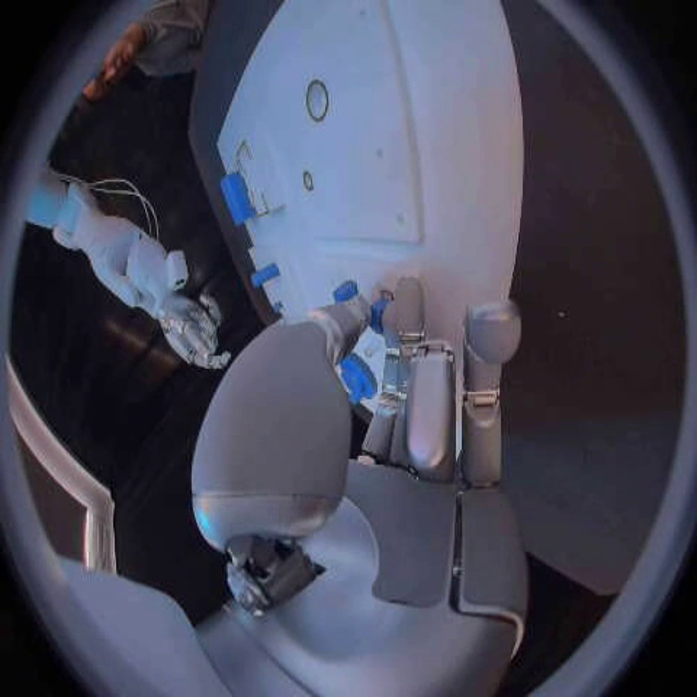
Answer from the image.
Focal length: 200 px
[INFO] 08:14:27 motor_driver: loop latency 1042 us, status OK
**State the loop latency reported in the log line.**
1042 us

**Estimate the camera's range to the point at x=247, y=204. Use inches.**
8.1 inches

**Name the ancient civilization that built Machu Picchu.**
The Inca civilization built Machu Picchu.

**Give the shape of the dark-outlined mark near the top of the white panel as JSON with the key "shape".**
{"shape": "oval"}

**Guess how far the point at x=266, y=202 is from the lens. Use inches.**
6.5 inches

**In this image, which is closer: the board at x=436, y=145 or the point at x=265, y=218?**
the board at x=436, y=145

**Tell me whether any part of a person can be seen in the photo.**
Yes, a person's hand and sleeve can be seen.

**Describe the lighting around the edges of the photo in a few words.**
Very dark, with heavy vignetting

